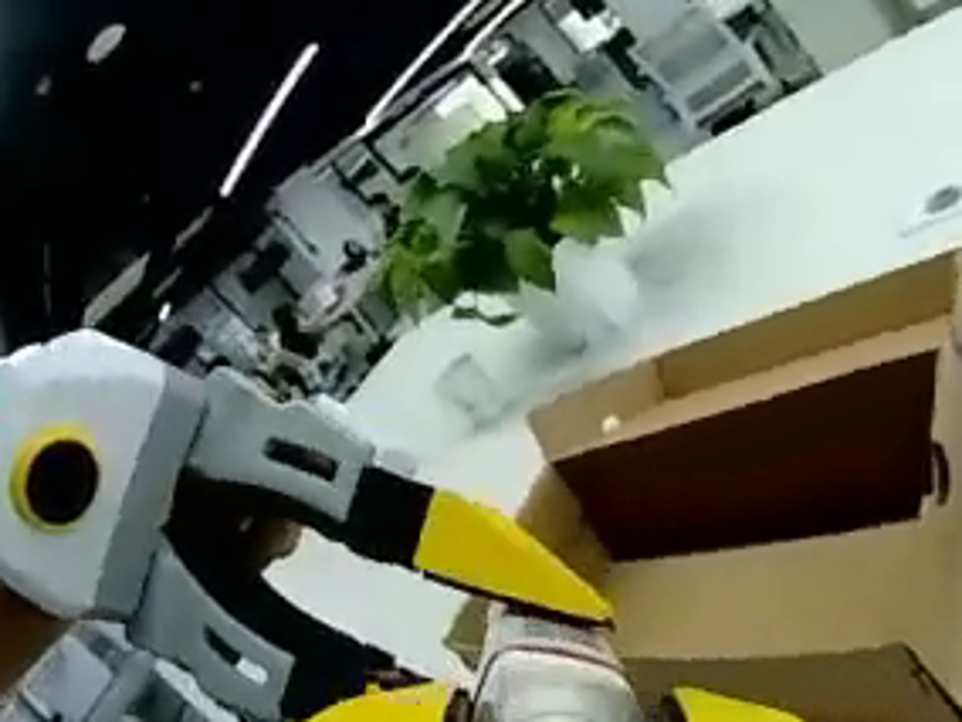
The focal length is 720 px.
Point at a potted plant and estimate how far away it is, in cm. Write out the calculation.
Position in the image: (547, 181)
Edges: (410, 180), (611, 239)
Size in the image = √((611 − 410)² + (239 − 180)²) = 209 px
Actual size ≈ 24.3 cm
Depth = focal length × actual size / size in the image = 720 × 24.3 / 209 = 83.7 cm
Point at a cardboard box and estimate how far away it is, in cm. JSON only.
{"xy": [774, 493], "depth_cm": 40.1}
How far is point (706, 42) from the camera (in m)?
3.160
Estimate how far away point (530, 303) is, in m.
0.881
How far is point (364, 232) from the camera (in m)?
5.482
